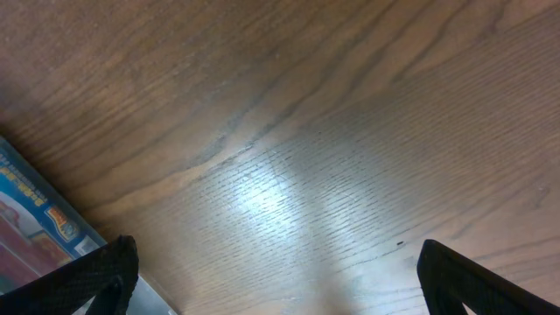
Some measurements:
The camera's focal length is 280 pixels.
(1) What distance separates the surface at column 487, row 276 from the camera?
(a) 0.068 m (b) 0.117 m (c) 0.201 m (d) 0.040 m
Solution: (a)
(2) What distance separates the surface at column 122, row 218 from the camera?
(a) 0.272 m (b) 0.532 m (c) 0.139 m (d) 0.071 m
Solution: (a)
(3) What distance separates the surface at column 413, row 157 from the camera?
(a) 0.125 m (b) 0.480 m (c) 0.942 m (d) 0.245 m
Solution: (d)
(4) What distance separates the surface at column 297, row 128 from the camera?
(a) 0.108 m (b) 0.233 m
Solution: (b)
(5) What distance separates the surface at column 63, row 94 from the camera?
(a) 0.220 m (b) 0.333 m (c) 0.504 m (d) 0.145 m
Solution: (a)
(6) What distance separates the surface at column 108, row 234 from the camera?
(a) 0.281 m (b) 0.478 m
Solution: (a)
